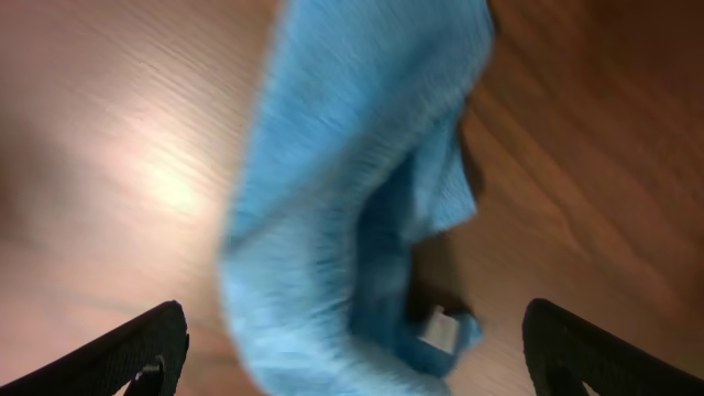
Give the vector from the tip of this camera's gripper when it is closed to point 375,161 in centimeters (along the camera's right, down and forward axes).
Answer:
(1.3, -5.1, 7.2)

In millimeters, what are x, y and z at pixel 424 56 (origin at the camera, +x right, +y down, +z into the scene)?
(34, -63, 160)

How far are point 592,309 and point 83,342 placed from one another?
1.119ft

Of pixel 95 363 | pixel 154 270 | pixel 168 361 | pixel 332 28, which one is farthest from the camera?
pixel 154 270

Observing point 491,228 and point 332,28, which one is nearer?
point 332,28

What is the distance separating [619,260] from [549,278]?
0.043m

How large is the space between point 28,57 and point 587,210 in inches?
11.73

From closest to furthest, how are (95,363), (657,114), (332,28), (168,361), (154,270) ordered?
(95,363) < (168,361) < (332,28) < (657,114) < (154,270)

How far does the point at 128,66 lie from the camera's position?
0.549 feet

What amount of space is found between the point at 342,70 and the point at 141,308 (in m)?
0.195

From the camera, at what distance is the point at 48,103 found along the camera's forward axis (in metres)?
0.174

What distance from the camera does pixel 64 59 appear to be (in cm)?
16.5

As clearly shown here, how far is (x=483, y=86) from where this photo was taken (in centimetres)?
17.3

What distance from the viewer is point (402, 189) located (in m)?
0.187

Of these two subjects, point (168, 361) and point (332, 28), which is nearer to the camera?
point (168, 361)

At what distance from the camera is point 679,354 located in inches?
9.88

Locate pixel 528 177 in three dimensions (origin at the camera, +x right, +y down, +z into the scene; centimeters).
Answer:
(9.8, -1.0, 19.4)

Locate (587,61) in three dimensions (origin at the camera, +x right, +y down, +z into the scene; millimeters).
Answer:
(114, -65, 169)

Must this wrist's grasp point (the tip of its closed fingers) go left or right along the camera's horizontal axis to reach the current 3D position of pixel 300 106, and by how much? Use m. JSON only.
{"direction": "left", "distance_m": 0.022}

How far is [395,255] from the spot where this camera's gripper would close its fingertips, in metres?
0.111

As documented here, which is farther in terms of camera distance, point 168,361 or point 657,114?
point 657,114

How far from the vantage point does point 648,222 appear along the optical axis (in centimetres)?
20.6

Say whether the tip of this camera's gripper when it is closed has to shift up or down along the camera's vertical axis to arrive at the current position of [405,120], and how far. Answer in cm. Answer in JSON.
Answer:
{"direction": "up", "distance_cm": 7.0}

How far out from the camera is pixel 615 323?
0.782 ft

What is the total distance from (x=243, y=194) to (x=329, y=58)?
0.262 ft

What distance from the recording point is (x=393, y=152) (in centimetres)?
16.9

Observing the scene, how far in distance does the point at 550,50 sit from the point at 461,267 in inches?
4.97
